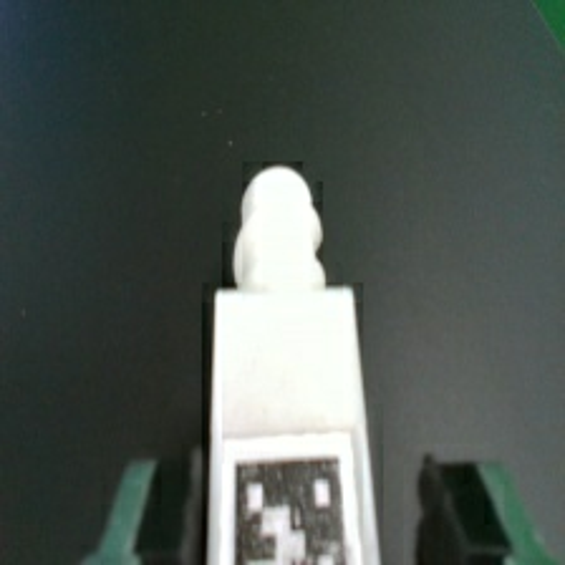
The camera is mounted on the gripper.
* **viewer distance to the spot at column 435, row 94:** 16 centimeters
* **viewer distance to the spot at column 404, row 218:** 14 centimeters
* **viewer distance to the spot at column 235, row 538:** 7 centimeters
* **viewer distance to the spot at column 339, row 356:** 8 centimeters
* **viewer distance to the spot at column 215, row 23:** 17 centimeters
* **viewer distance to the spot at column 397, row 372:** 12 centimeters
